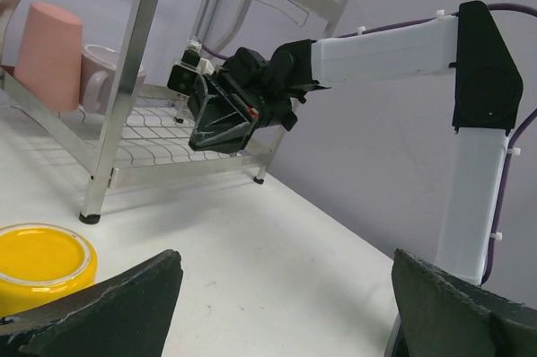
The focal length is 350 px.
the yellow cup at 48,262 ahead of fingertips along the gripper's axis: 5.9 cm
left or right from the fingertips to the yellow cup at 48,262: Left
